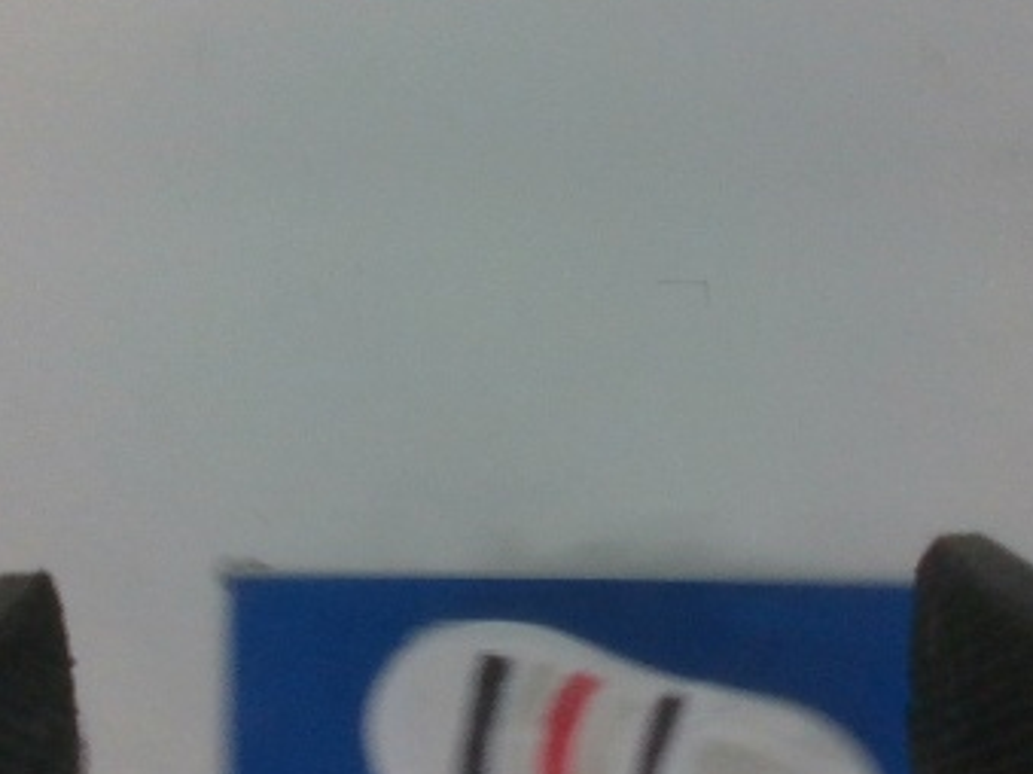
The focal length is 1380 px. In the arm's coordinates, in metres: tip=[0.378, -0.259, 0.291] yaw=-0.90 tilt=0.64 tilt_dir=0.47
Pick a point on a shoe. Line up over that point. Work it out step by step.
Shoe: at (601, 751)
Spot straight below the gripper: (350, 675)
Offset right in the image ≈ 0.062 m
Offset up in the image ≈ -0.020 m
Image right, in the arm's axes = (cos(yaw), sin(yaw)) = (cos(-0.90), sin(-0.90)) = (0.622, -0.783)
Image up, in the arm's axes = (-sin(yaw), cos(yaw)) = (0.783, 0.622)
Move = offset right × image right + offset up × image up = 0.062 × (0.622, -0.783) + (-0.020) × (0.783, 0.622) = (0.023, -0.061) m
New position = tip + move = (0.378, -0.259) + (0.023, -0.061) = (0.401, -0.320) m
Length of the move = √(0.023² + (-0.061)²) = 0.065 m
Already lined up (within 0.02 m)? 0.065 ≥ 0.02, so no
